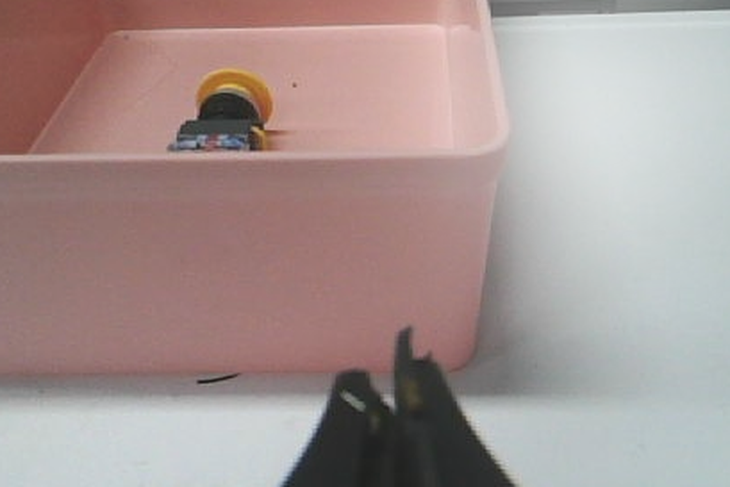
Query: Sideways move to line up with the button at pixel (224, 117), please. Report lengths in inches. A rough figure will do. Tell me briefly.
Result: From here, 3 in left.
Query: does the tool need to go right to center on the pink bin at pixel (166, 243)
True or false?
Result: false
